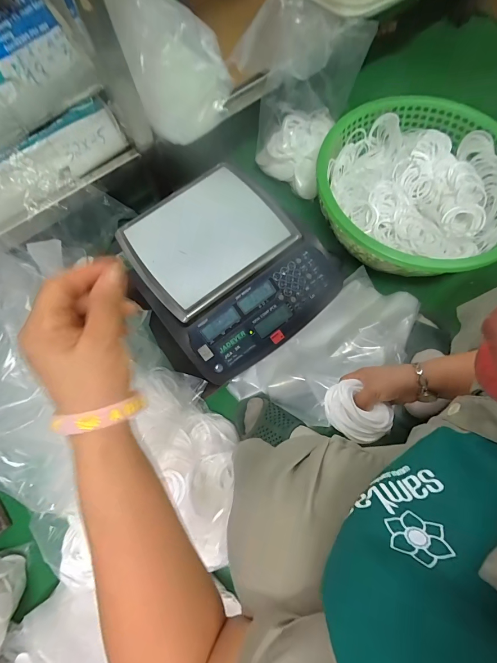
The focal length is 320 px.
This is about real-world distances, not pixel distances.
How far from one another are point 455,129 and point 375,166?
0.195 m

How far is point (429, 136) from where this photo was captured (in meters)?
0.729

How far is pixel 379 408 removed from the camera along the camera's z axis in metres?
0.447

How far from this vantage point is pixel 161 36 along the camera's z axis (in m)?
0.531

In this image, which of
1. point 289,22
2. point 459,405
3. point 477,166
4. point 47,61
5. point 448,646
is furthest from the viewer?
point 477,166

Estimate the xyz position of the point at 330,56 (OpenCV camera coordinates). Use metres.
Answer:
(0.189, -0.631, 0.725)

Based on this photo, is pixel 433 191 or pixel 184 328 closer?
pixel 184 328

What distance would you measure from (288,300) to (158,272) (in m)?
0.260

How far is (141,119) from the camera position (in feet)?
1.843

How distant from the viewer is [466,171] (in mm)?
719

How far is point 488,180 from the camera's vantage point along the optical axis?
70.0cm

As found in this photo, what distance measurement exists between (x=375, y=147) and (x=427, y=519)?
827mm

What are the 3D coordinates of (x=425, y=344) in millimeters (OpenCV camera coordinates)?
(343, 26, 613)

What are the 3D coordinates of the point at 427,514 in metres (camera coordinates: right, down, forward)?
(0.105, 0.107, 0.186)

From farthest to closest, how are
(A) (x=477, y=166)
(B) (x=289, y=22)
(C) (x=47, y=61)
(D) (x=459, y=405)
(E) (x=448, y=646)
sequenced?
1. (A) (x=477, y=166)
2. (B) (x=289, y=22)
3. (C) (x=47, y=61)
4. (D) (x=459, y=405)
5. (E) (x=448, y=646)

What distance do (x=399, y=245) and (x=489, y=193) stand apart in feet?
0.803

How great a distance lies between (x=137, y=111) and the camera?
1.787ft

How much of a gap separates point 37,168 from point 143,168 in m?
0.186

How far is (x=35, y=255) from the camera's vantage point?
60.0 centimetres

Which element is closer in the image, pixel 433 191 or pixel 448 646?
pixel 448 646

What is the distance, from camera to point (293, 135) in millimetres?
784

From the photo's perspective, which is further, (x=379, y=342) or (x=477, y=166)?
(x=477, y=166)

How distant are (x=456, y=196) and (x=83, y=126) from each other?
774 mm
